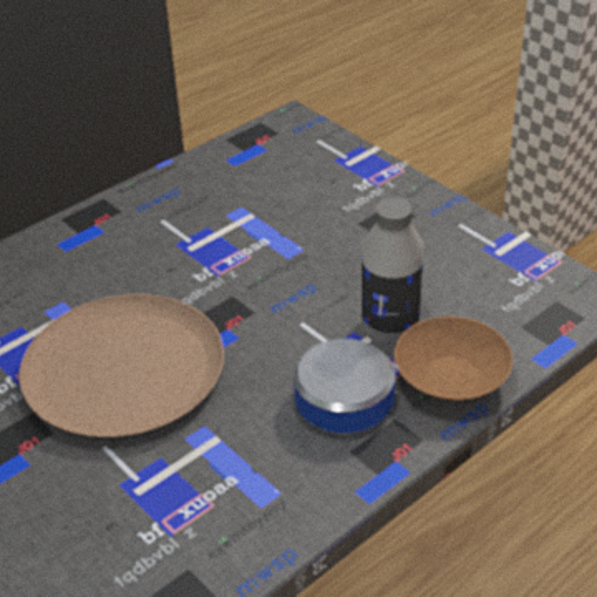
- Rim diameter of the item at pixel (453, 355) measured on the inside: 10cm
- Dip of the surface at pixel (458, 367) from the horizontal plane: 1°
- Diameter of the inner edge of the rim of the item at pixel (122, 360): 17cm
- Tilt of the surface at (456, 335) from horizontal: 41°
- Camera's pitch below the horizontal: 41°
